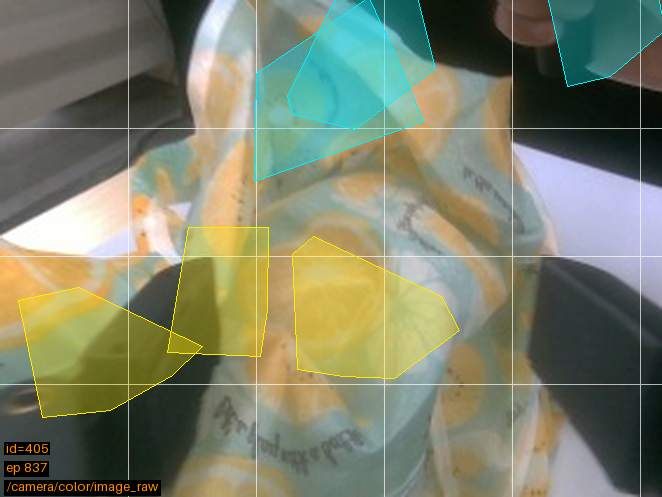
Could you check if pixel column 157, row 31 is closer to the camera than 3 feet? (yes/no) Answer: No.
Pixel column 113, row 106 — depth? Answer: 6.5 feet.
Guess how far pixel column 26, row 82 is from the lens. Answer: 4.6 feet.
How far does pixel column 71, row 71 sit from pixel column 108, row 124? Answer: 1.4 feet.
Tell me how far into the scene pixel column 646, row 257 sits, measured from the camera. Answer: 1.3 feet.
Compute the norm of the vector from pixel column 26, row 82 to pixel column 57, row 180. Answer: 1.1 feet.
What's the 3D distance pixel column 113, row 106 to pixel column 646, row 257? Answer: 6.6 feet.
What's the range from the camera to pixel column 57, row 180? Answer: 5.4 feet.
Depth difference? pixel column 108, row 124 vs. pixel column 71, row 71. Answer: 1.3 feet.
